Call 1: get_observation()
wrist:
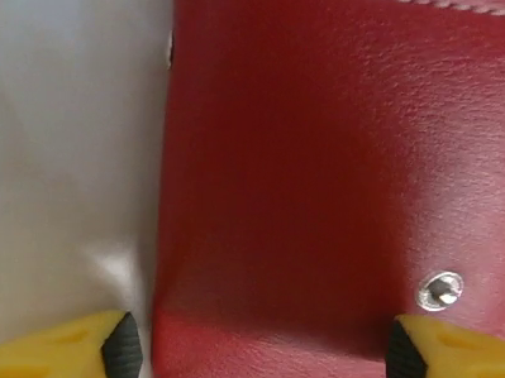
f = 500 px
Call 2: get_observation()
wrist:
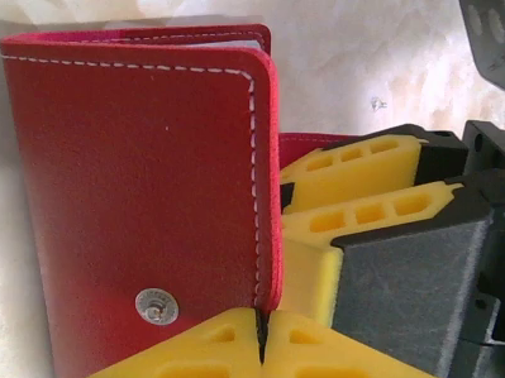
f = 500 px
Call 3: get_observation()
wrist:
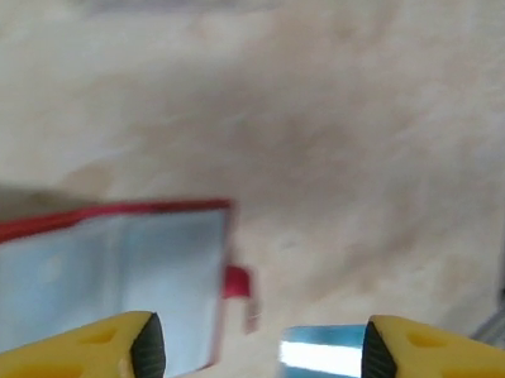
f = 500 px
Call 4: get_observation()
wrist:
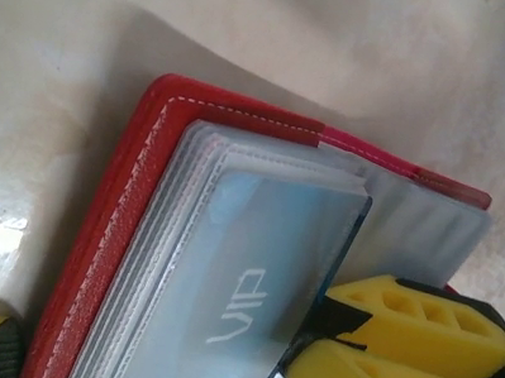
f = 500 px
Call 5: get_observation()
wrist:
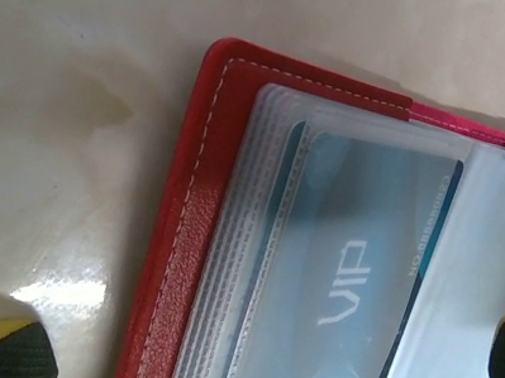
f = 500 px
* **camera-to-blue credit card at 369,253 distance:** 0.103m.
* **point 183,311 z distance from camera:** 0.091m.
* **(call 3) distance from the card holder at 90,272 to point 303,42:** 0.190m.
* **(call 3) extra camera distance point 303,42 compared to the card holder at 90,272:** 0.082m.
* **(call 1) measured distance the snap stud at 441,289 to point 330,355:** 0.025m.
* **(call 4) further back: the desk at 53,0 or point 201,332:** Point 201,332.
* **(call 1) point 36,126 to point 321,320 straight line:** 0.060m.
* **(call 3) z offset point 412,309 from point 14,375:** 0.432m.
